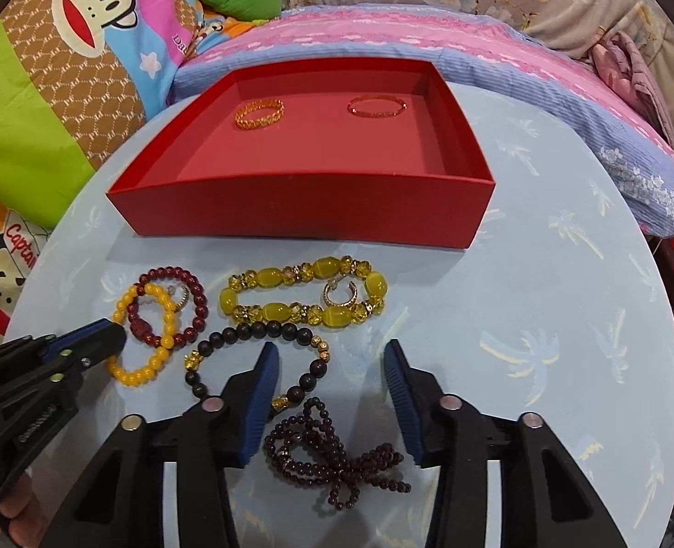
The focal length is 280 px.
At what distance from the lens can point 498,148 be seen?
0.215 meters

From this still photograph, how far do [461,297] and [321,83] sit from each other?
0.951 feet

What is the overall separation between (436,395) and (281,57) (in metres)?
0.495

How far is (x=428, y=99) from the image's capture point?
0.257 metres

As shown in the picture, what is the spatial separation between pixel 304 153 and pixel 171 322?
163mm

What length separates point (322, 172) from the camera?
12.3cm

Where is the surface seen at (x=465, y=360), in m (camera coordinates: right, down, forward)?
(0.062, 0.041, 0.123)

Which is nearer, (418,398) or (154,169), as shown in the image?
(418,398)

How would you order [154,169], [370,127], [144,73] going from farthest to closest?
[144,73], [370,127], [154,169]

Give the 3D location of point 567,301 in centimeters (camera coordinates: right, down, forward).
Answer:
(14.1, 1.6, 13.2)

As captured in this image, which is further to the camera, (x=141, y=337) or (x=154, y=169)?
(x=154, y=169)

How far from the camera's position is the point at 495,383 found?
115mm

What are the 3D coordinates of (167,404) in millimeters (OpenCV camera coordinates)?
(-90, 69, 120)

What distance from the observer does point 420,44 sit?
350 mm

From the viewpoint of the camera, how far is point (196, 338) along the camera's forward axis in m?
0.141

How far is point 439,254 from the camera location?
0.515 feet

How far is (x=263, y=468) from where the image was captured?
0.103 meters

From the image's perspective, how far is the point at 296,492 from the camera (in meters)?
0.097

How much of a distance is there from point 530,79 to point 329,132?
37.0 centimetres

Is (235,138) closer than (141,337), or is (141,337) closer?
(141,337)

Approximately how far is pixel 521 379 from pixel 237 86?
0.403 metres

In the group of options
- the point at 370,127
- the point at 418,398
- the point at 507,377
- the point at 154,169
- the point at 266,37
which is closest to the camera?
the point at 418,398

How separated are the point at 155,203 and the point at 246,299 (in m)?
0.088
